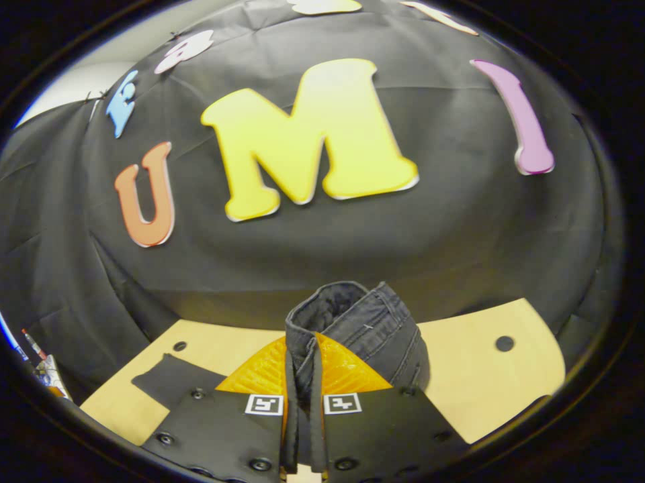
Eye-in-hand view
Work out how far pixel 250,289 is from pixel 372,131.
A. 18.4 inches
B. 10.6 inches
A
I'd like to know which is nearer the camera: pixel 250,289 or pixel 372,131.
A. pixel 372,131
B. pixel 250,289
A
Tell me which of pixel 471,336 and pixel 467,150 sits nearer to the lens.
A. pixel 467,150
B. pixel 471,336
A
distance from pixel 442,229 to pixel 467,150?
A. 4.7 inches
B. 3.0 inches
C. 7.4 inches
C
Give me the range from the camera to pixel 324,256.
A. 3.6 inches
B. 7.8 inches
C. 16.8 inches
C
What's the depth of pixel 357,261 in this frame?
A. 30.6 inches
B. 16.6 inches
B
